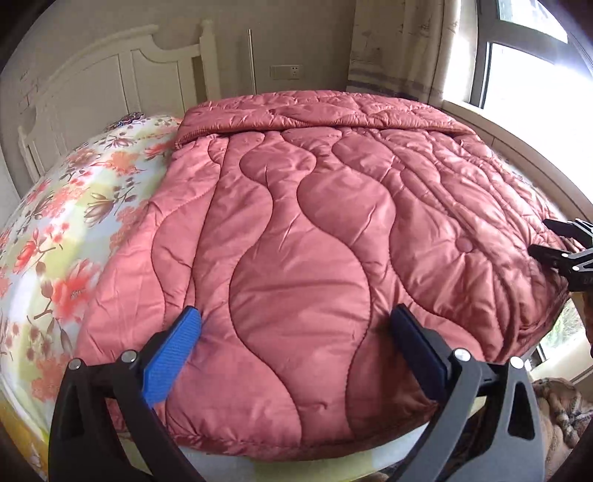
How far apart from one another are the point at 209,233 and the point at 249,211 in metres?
0.032

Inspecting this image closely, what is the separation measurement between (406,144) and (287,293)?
243 millimetres

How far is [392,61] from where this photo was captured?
654 mm

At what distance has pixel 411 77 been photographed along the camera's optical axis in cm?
59.6

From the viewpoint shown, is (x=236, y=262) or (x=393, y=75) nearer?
(x=236, y=262)

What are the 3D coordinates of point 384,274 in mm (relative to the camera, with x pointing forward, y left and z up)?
(124, -51, -17)

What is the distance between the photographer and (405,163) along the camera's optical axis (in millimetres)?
204

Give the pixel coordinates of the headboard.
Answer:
(122,74)

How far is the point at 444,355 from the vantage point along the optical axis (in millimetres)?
65

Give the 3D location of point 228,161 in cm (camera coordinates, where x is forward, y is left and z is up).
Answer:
(21.3, 6.7, 8.3)

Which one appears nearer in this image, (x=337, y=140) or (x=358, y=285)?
(x=358, y=285)

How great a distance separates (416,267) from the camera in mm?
124

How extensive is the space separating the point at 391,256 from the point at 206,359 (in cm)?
11.9

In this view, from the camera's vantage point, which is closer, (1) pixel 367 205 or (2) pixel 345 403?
(2) pixel 345 403

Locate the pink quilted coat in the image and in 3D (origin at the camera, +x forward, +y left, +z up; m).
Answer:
[297, 230], at (0.148, -0.001, 0.009)

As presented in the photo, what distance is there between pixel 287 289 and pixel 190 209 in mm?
104

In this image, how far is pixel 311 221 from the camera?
0.153 meters

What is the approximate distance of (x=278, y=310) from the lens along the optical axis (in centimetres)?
11.0

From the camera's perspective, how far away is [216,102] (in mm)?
328
